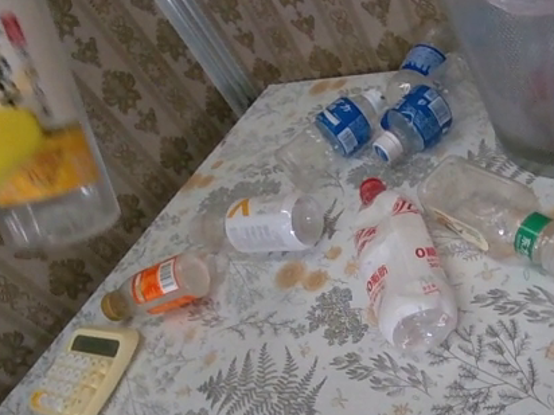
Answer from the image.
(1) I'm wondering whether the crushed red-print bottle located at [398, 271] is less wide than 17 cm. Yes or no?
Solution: Yes.
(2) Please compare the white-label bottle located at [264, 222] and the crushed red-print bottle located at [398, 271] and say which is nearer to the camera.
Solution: It looks like the crushed red-print bottle is nearer.
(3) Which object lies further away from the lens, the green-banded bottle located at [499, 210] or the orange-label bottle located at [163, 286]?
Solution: It's the orange-label bottle.
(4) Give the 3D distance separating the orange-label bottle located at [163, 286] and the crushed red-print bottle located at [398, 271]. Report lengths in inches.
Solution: My estimate is 11.8 in.
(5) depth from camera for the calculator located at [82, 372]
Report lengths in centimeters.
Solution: It's about 64.0 cm away.
